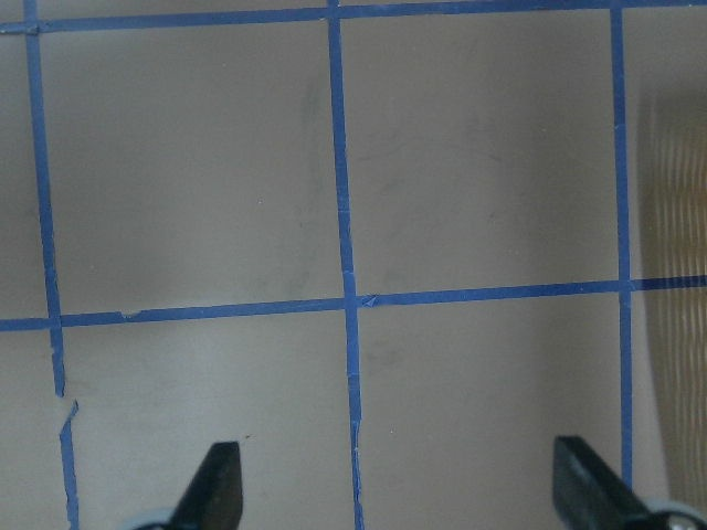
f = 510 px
(1) Less than 60 centimeters between the lens and the spot at pixel (608, 86)? True or false?
Solution: True.
(2) Less than 30 centimeters between the lens and the spot at pixel (273, 424)? True or false?
Solution: False.
(3) Less than 30 centimeters between the lens and the spot at pixel (60, 460)? True or false?
Solution: False.
(4) Less than 20 centimeters between the lens and the spot at pixel (640, 404)? True or false?
Solution: False.
(5) Less than 70 centimeters between the lens and the spot at pixel (453, 239)? True or false?
Solution: True.
(6) Less than 69 centimeters between the lens and the spot at pixel (352, 210)? True or false?
Solution: True.
(7) the camera and the spot at pixel (161, 457) more than 30 centimeters apart? True or false?
Solution: True.
